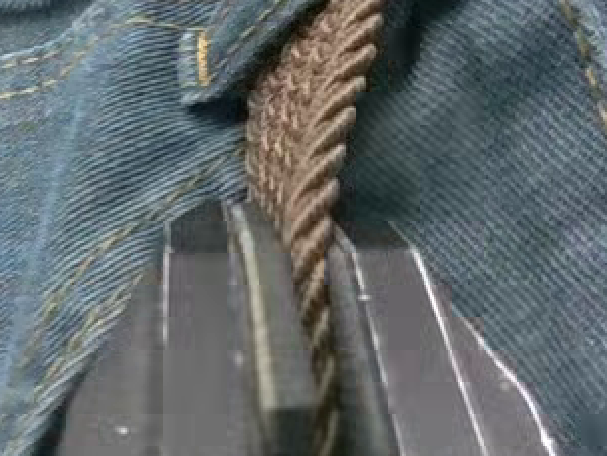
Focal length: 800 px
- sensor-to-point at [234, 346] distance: 6.7 centimeters
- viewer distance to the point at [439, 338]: 7.0 centimeters
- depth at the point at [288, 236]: 8.3 centimeters
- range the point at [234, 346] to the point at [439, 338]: 1.8 centimeters
